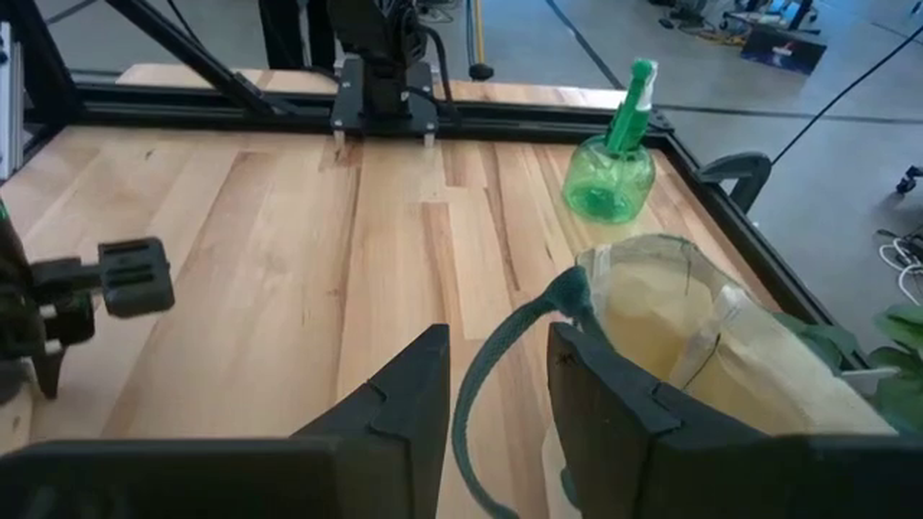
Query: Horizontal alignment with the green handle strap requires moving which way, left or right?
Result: Right
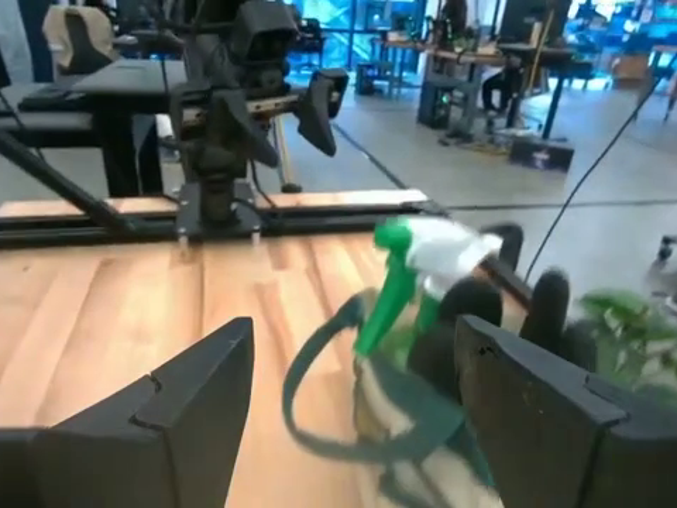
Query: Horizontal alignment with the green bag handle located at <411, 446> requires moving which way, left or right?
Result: Right
